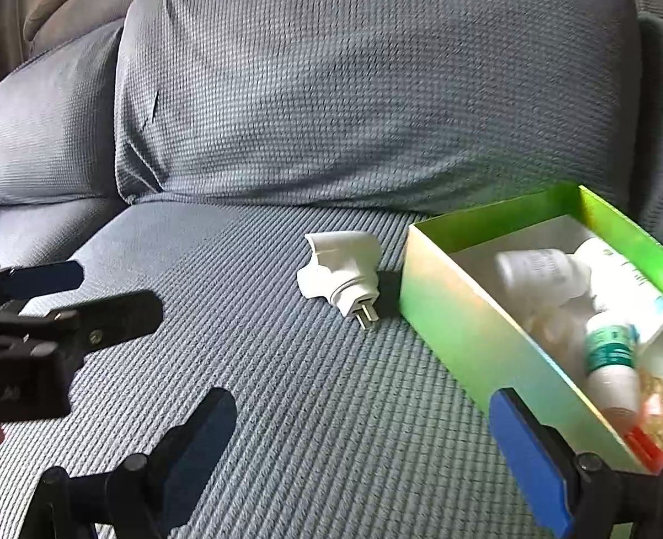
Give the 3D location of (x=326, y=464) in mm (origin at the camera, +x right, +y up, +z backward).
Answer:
(-5, -97, -149)

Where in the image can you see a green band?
(610,346)

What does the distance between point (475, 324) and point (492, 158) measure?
17.0 centimetres

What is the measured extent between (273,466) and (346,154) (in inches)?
9.75

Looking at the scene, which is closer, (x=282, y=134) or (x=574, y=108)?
(x=574, y=108)

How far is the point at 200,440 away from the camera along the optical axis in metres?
0.078

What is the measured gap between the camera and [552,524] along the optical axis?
50mm

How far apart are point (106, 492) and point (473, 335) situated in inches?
6.13

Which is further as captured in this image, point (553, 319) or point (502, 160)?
point (502, 160)

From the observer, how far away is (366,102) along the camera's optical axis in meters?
0.257

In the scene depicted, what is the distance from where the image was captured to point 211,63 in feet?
0.964

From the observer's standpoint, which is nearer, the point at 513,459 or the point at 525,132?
the point at 513,459

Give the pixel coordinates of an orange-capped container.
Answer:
(651, 451)

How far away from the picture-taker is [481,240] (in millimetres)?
206

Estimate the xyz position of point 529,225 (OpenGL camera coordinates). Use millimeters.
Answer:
(149, 36, -225)

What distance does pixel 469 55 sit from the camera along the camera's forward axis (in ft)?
0.703

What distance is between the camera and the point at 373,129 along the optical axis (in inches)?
10.52

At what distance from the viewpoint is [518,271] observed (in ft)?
0.621

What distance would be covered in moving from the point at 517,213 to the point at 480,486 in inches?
7.04
